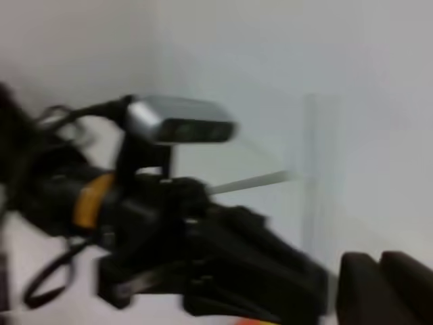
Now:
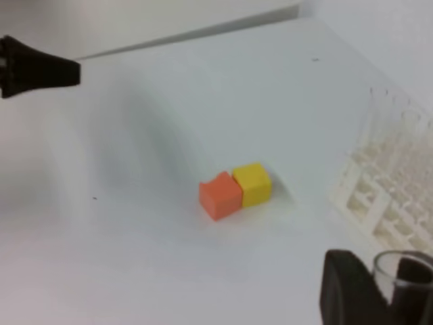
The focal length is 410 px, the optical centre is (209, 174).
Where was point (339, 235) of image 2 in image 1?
out of view
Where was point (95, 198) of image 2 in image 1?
out of view
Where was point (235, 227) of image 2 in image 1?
out of view
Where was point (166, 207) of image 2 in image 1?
out of view
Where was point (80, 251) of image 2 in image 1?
out of view
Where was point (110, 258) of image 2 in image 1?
out of view
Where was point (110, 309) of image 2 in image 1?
out of view
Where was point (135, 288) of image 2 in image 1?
out of view
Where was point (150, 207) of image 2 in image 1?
out of view
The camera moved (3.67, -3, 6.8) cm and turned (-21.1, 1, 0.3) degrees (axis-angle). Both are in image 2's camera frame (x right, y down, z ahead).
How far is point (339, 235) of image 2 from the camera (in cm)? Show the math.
Same point in image 1: out of view, so can't triangulate
Depth ≈ 44.3 cm
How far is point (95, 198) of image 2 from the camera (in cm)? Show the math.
Same point in image 1: out of view, so can't triangulate
Depth ≈ 46.8 cm
